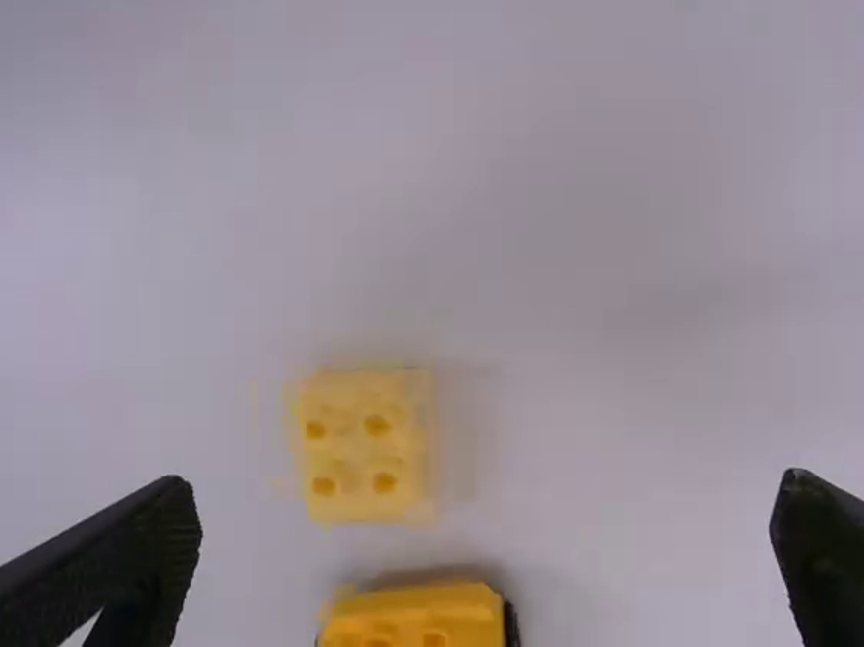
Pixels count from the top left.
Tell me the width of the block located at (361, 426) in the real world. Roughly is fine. I'd estimate 4 cm.
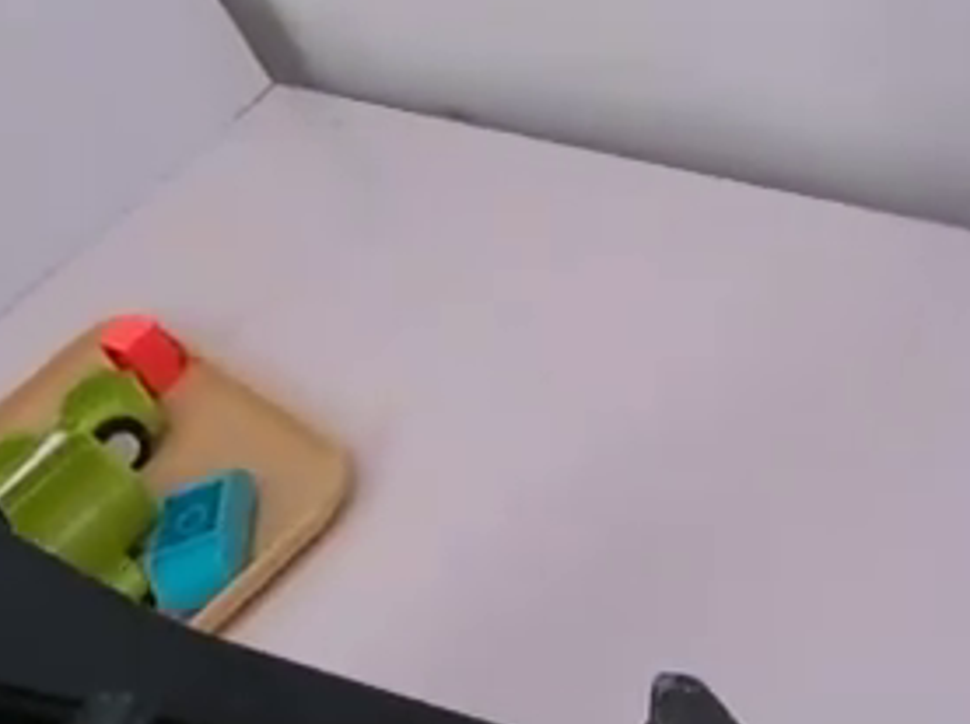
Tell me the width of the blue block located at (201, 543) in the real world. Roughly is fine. I'd estimate 4 cm.
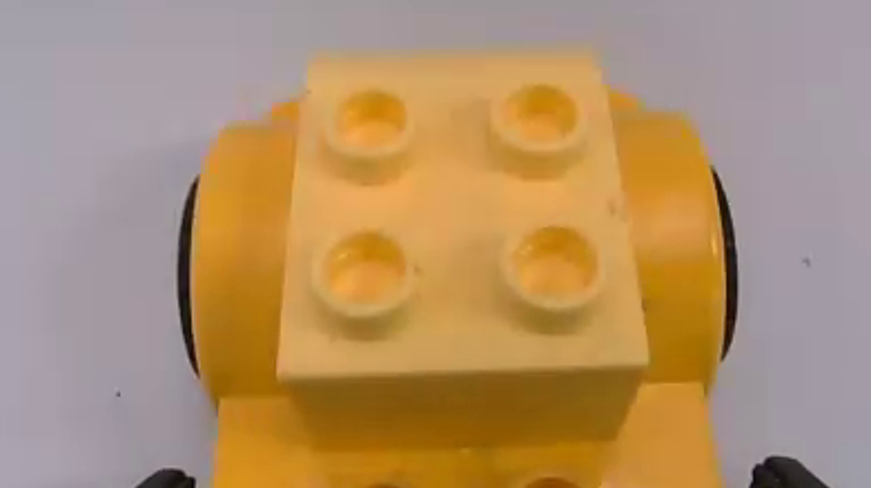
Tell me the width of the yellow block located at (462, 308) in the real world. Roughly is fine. I'd estimate 3 cm.
